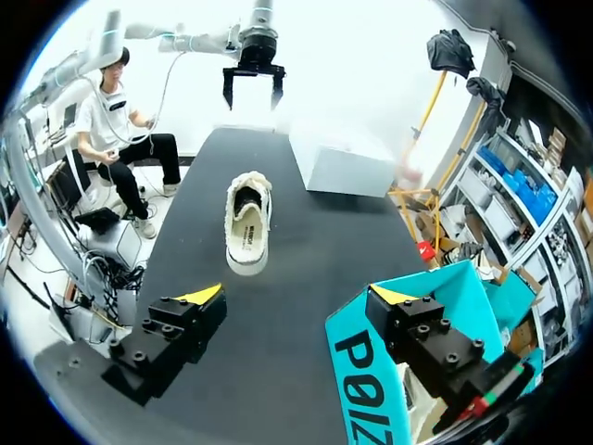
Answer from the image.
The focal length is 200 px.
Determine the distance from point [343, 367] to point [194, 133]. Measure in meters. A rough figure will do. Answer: about 1.79 m
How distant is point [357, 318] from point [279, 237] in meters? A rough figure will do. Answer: about 0.25 m
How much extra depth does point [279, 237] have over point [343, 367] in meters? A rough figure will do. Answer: about 0.20 m
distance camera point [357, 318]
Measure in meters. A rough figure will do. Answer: about 0.21 m
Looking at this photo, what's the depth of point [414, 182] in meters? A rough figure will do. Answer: about 2.04 m
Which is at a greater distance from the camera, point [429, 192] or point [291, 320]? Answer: point [429, 192]
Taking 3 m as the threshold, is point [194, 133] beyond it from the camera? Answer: no
